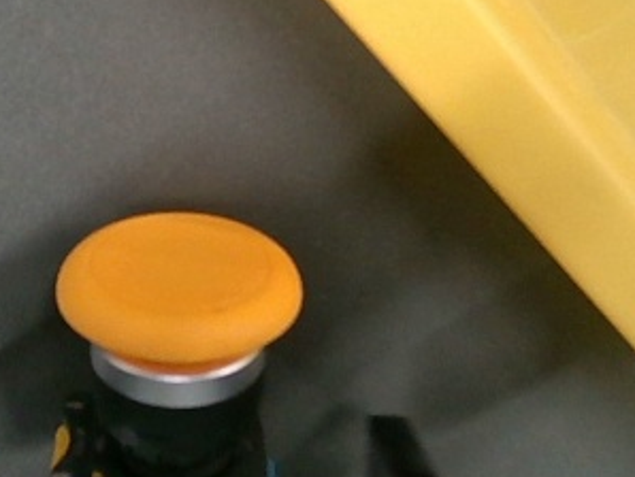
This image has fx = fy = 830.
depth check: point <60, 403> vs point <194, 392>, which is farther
point <60, 403>
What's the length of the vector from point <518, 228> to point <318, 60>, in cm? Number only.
5.1
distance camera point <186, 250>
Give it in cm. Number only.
13.4
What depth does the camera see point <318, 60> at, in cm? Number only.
14.1
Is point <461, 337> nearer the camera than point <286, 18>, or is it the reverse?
point <286, 18>
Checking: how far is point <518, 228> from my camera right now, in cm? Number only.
16.1
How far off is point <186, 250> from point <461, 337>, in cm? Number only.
6.3
